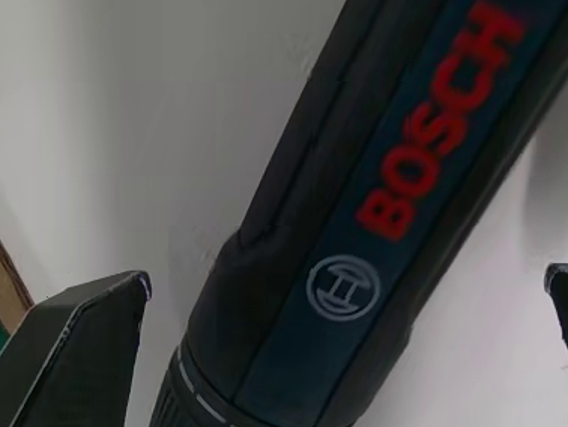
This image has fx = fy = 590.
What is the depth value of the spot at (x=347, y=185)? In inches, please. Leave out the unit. 3
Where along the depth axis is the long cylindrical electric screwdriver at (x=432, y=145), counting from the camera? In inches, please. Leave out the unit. 3
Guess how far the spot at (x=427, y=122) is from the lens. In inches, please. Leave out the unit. 3
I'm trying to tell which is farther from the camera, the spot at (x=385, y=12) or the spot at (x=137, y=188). spot at (x=137, y=188)
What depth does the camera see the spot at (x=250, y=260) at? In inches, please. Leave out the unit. 4
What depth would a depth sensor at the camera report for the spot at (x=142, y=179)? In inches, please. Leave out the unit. 5
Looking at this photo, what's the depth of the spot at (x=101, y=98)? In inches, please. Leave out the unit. 5
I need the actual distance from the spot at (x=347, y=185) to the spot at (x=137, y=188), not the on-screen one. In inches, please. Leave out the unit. 3
